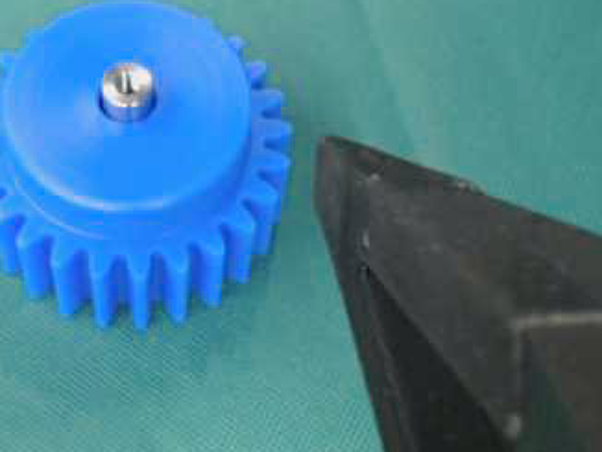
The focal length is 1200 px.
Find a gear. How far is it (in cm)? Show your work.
Pixel: (126, 152)
Endpoints: (112, 319), (142, 3)
Apparent size = sqrt((142 - 112)**2 + (319 - 3)**2) = 317 px
True size ~ 7.8 cm
Distance from the camera = focal length * true size / apparent size = 1200 * 7.8 / 317 = 29.5 cm
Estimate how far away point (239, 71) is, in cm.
28.6
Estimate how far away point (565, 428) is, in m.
0.079
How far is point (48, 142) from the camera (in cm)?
27.5
